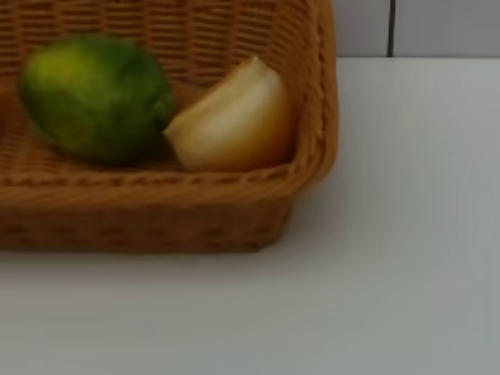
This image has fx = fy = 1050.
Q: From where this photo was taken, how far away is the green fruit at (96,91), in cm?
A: 53.4 cm.
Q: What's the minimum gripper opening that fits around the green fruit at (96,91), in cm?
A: Approximately 7.5 cm.
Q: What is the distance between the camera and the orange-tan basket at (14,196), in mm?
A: The depth is 482 mm.
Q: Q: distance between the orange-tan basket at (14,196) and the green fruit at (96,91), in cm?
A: Close to 8.3 cm.
